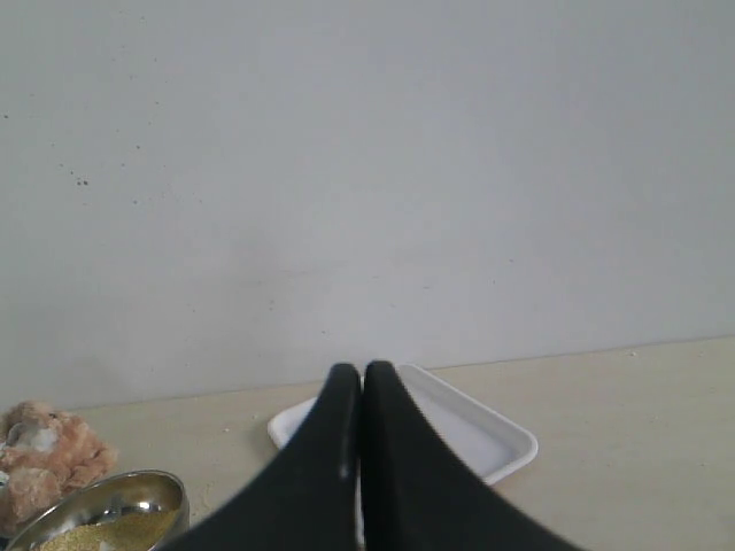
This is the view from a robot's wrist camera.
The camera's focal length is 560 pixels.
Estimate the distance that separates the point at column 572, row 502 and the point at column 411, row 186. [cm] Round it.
35
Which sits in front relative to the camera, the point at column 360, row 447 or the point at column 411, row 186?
point at column 360, row 447
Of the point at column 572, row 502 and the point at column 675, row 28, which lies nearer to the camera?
point at column 572, row 502
